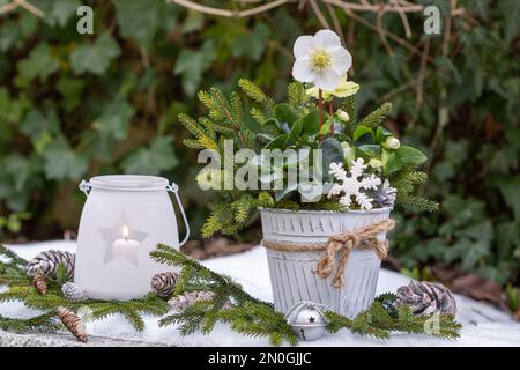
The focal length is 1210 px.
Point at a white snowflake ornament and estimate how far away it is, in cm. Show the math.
Location: (353, 184)
Edge pixels: (331, 163), (372, 206)
Size in pixels = sqrt((372 - 331)**2 + (206 - 163)**2) = 59 px
Actual size ~ 6.6 cm
Distance from the camera = focal length * actual size / size in pixels = 1210 * 6.6 / 59 = 135.4 cm
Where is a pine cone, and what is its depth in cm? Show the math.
Location: (192, 300)
Edge pixels: (168, 302), (230, 302)
Size in pixels = 230 - 168 = 62 px
Actual size ~ 7.3 cm
Distance from the camera = focal length * actual size / size in pixels = 1210 * 7.3 / 62 = 142.5 cm
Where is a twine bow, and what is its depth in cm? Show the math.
Location: (341, 248)
Edge pixels: (265, 246), (394, 226)
Size in pixels = sqrt((394 - 265)**2 + (246 - 226)**2) = 131 px
Actual size ~ 14.5 cm
Distance from the camera = focal length * actual size / size in pixels = 1210 * 14.5 / 131 = 133.9 cm
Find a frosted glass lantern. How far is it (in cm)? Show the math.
Location: (124, 234)
Edge pixels: (101, 298), (146, 176)
Size in pixels = sqrt((146 - 101)**2 + (298 - 176)**2) = 130 px
Actual size ~ 15.5 cm
Distance from the camera = focal length * actual size / size in pixels = 1210 * 15.5 / 130 = 144.3 cm
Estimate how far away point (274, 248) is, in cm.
137.0
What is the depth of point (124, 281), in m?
1.432
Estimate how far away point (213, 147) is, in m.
1.379
